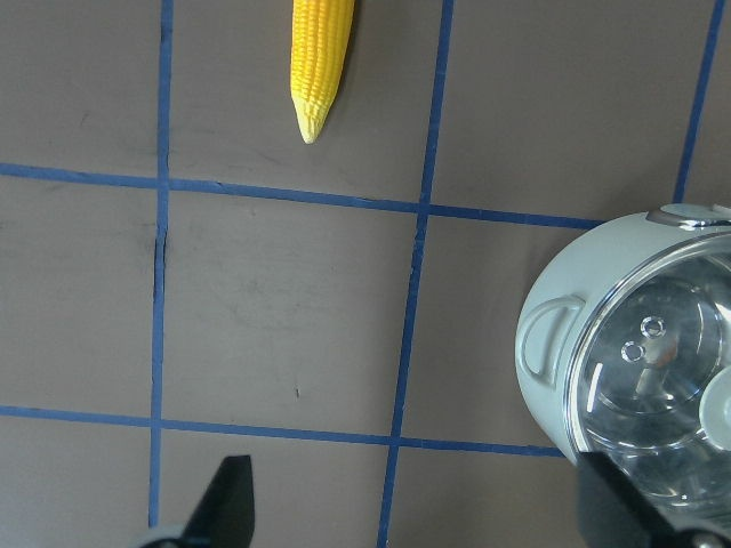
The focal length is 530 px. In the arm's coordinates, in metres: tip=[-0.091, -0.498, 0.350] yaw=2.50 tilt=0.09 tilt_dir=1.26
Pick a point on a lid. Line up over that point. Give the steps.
Lid: pixel (651, 377)
Spot straight below the gripper: (371, 267)
Error right in the picture ~ 0.255 m
Error up in the picture ~ -0.097 m
Picture right, in the arm's axes = (cos(yaw), sin(yaw)) = (cos(2.50), sin(2.50)) = (-0.801, 0.598)
Picture up, in the arm's axes = (-sin(yaw), cos(yaw)) = (-0.598, -0.801)
Move = error right * picture right + error up * picture up = 0.255 * (-0.801, 0.598) + (-0.097) * (-0.598, -0.801) = (-0.146, 0.230) m
Target = tip + move = (-0.091, -0.498) + (-0.146, 0.230) = (-0.237, -0.268) m
Length of the move = sqrt((-0.146)**2 + 0.230**2) = 0.272 m
Lined up before the move (within 0.02 m)? 0.272 >= 0.02, so no
